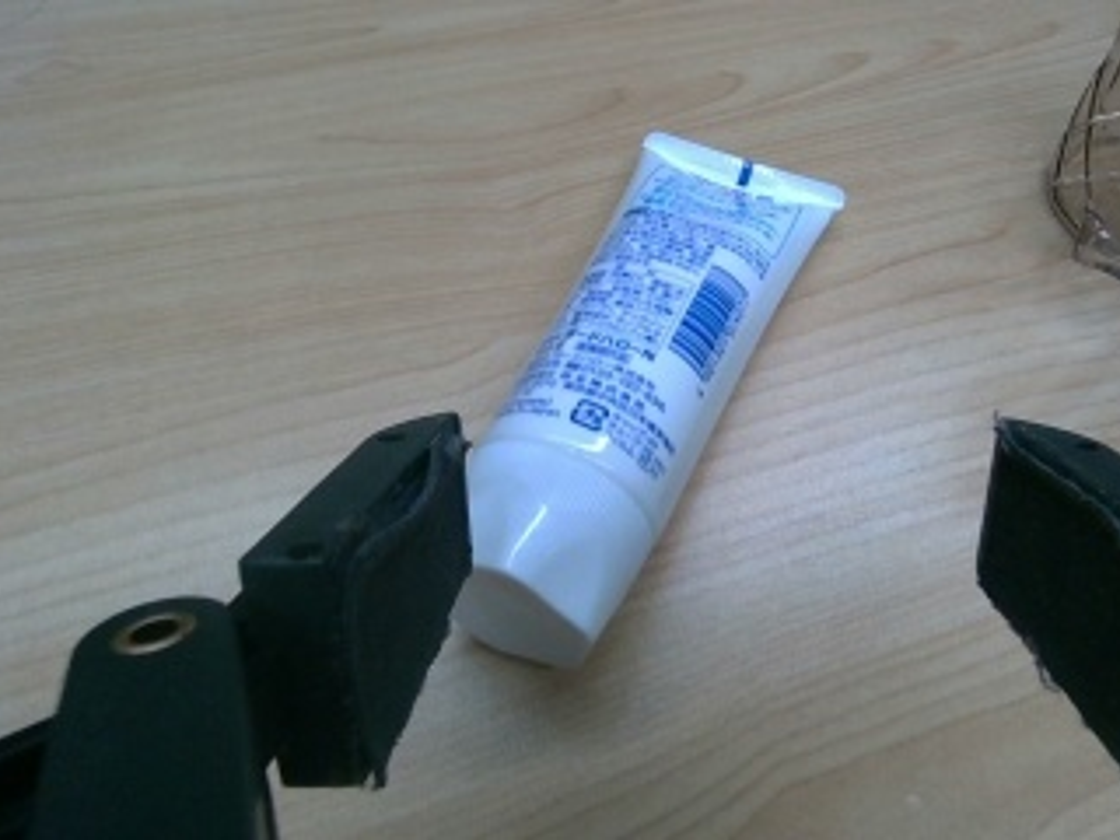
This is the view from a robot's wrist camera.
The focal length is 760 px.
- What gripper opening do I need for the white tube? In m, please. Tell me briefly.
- 0.038 meters
